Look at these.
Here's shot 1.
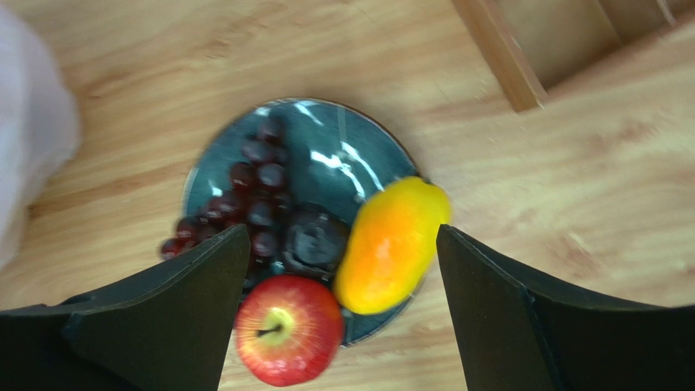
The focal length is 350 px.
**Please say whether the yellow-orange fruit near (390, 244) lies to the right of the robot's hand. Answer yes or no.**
yes

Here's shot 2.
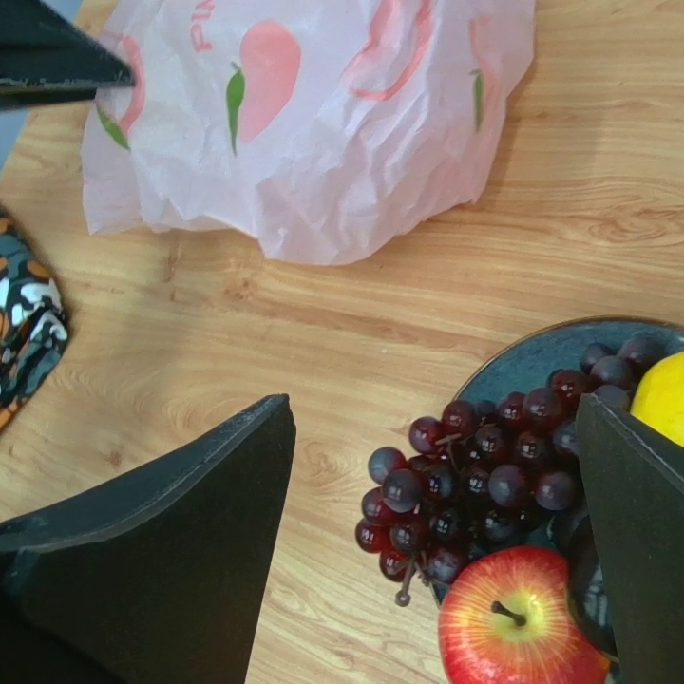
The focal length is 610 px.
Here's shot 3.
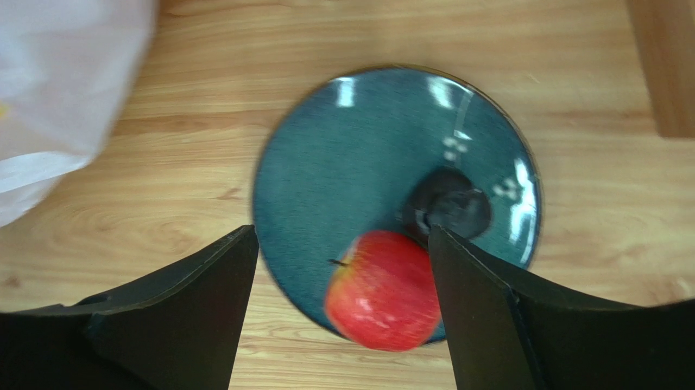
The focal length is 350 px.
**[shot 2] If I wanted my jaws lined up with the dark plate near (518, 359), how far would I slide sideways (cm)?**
Maybe 5 cm to the right.

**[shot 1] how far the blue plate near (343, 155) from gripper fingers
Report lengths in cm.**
It measures 15 cm.

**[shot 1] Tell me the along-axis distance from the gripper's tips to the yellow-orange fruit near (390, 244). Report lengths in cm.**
Around 4 cm forward.

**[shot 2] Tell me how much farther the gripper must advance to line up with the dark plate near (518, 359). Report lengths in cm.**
Close to 14 cm.

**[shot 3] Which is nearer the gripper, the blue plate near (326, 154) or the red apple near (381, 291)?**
Pretty sure it's the red apple.

